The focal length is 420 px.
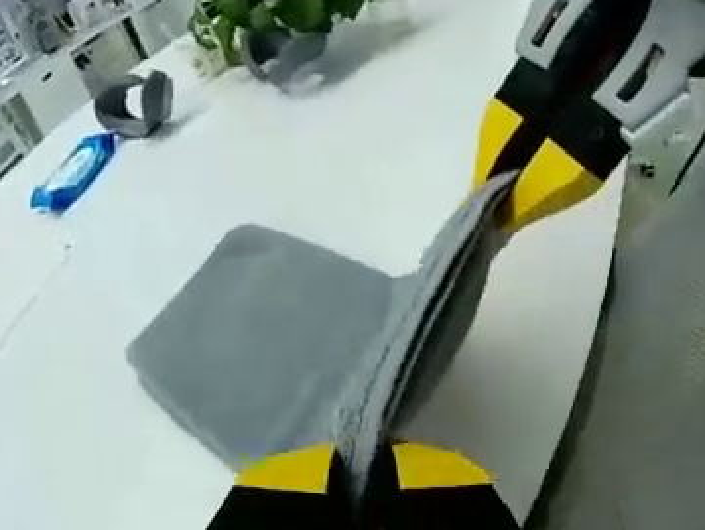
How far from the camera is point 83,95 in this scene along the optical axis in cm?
215.2

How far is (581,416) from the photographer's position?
24.2 centimetres

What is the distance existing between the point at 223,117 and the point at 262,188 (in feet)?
0.755

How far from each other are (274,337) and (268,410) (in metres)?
0.062

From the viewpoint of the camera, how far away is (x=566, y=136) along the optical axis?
139 millimetres

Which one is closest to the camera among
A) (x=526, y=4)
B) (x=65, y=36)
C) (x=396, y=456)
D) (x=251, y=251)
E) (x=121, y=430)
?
(x=396, y=456)

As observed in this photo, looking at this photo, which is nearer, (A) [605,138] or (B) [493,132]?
(A) [605,138]

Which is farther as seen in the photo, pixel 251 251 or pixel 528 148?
pixel 251 251

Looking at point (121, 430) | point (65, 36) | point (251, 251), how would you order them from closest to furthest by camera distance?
point (121, 430) < point (251, 251) < point (65, 36)

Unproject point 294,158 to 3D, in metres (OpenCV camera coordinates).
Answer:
(-0.070, -0.126, 0.485)

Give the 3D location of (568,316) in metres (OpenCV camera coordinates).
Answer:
(0.164, 0.040, 0.287)

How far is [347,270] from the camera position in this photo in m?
0.356

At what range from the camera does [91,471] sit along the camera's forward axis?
0.273 meters

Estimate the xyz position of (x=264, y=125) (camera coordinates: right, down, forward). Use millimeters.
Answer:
(-125, -195, 555)

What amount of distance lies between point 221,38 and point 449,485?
2.463 ft

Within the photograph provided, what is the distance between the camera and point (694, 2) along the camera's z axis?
0.278 ft

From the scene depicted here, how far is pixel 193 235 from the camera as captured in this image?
1.423 ft

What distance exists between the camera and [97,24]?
7.580 ft

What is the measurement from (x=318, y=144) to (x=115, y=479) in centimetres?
42.2

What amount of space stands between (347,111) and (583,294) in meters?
0.383

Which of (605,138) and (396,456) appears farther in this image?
(605,138)

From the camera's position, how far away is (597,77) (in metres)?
0.142

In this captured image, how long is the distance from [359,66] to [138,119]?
39.8cm
